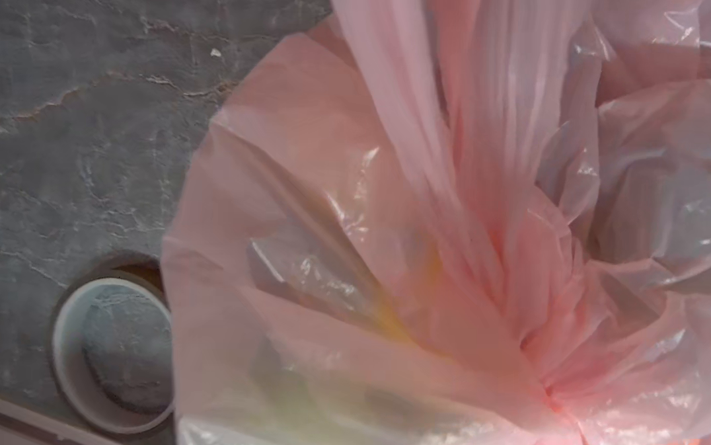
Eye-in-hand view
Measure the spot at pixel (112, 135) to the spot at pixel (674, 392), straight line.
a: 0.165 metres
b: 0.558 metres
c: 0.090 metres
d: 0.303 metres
d
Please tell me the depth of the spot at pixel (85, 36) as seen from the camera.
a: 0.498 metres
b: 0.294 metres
b
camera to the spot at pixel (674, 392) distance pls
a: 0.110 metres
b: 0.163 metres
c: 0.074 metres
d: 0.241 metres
a
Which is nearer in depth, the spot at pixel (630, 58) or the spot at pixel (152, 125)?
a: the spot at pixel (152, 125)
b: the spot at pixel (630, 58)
b
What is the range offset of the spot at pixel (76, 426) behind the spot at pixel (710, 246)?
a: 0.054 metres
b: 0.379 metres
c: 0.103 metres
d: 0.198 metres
d
